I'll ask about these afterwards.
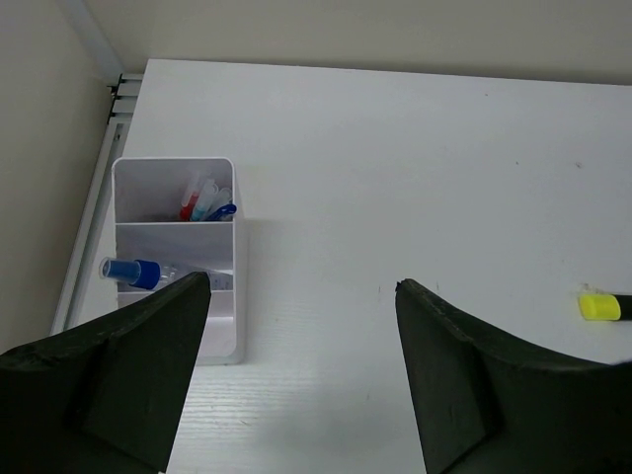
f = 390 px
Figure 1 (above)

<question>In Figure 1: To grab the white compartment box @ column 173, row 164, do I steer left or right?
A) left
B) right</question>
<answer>A) left</answer>
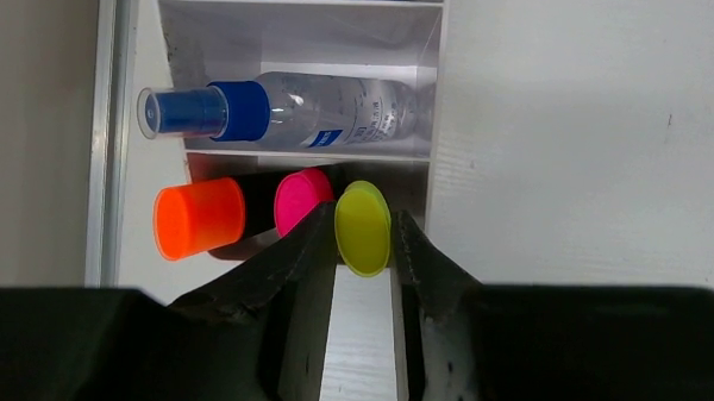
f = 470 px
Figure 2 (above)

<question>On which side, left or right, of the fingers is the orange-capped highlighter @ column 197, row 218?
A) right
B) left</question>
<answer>B) left</answer>
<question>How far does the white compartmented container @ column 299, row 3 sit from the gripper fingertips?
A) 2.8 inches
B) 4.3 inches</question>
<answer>A) 2.8 inches</answer>
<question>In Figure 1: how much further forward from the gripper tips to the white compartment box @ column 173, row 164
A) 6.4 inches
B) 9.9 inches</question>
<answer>A) 6.4 inches</answer>
